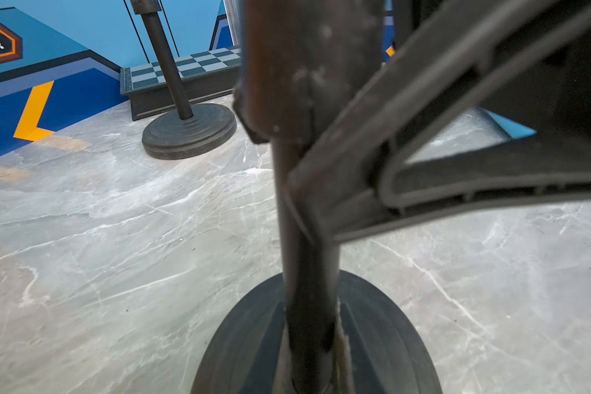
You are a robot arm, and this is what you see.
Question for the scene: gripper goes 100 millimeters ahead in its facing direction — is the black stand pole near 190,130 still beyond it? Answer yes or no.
yes
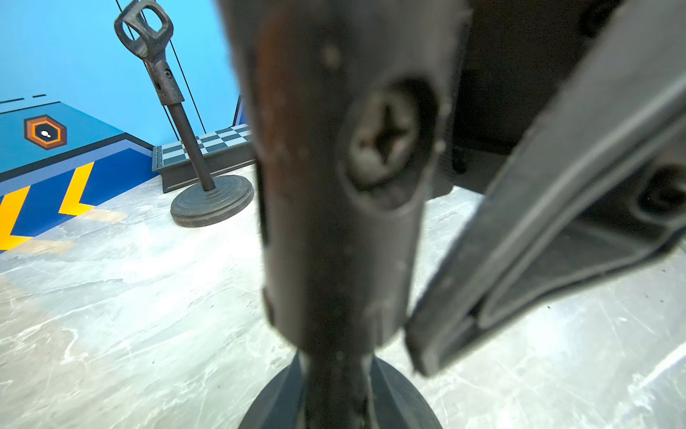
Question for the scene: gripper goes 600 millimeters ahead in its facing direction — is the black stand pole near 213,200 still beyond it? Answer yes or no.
no
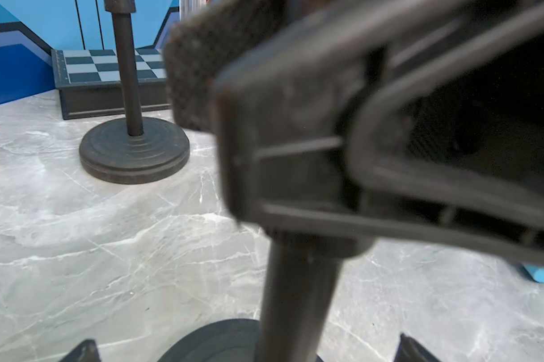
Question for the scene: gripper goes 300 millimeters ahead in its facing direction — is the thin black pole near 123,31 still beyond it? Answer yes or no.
no
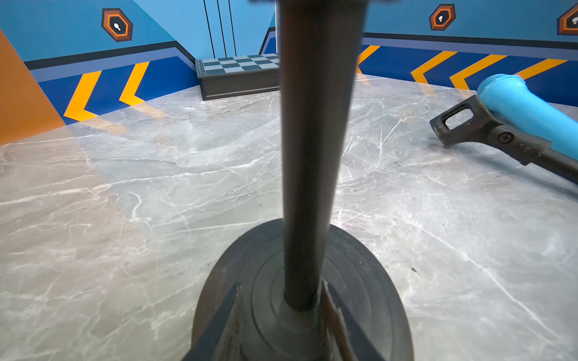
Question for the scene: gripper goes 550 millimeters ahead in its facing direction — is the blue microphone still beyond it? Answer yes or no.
no
